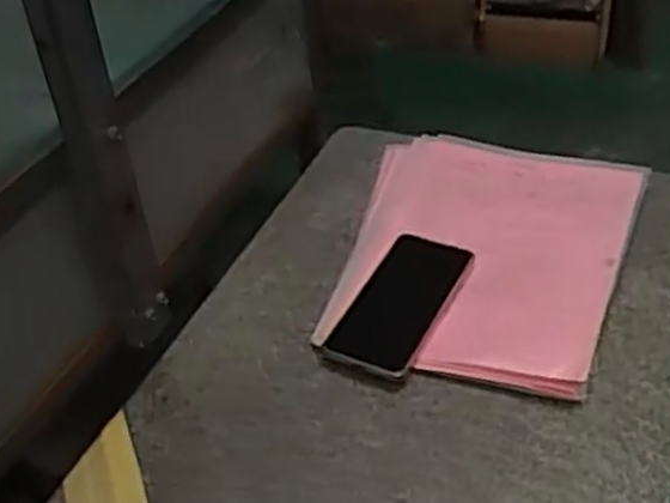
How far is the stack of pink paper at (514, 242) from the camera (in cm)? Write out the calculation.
Endpoints: (361, 225), (611, 297)
True size ≈ 24.4 cm
Apparent size = √((611 - 361)² + (297 - 225)²) = 260 px
Focal length ≈ 860 px
Depth = focal length × true size / apparent size = 860 × 24.4 / 260 = 80.7 cm
